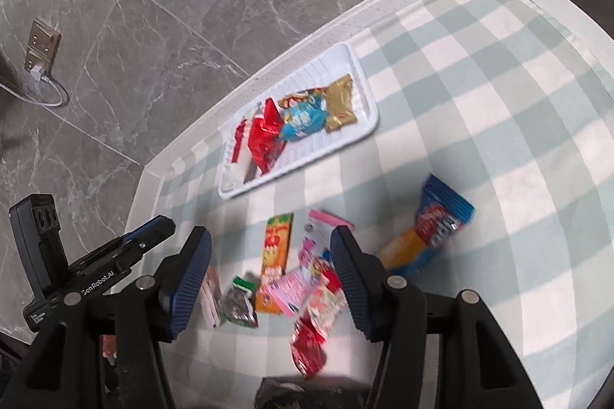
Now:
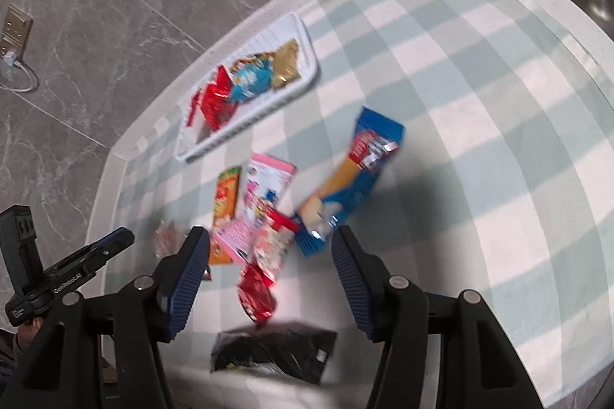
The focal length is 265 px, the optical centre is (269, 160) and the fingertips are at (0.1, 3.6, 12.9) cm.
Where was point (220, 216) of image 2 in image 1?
[270, 266]
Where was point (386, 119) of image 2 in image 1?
[455, 193]
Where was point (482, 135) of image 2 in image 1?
[539, 210]
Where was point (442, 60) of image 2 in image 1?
[506, 119]
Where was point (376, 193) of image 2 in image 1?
[434, 262]
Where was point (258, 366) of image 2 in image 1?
out of view
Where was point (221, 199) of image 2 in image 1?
[271, 247]
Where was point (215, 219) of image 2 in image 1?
[264, 267]
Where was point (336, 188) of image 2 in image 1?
[399, 263]
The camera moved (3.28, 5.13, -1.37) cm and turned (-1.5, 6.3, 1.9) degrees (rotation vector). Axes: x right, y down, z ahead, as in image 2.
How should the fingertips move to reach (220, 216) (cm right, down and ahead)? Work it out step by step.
In image 1: (270, 266)
Lens distortion: too large to triangulate
Estimated depth ~ 31.6 cm
Right of the camera ~ -6.0 cm
Down from the camera ~ 6.9 cm
Offset = (right, down, depth) - fingertips = (-6.0, 6.9, 31.6) - (0.1, 3.6, 12.9) = (-6.1, 3.3, 18.7) cm
Between the fingers? no
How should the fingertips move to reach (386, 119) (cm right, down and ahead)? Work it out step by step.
In image 1: (455, 193)
Lens distortion: too large to triangulate
Estimated depth ~ 19.8 cm
Right of the camera ~ 9.5 cm
Down from the camera ~ -3.3 cm
Offset = (right, down, depth) - fingertips = (9.5, -3.3, 19.8) - (0.1, 3.6, 12.9) = (9.4, -6.9, 6.9) cm
Between the fingers? no
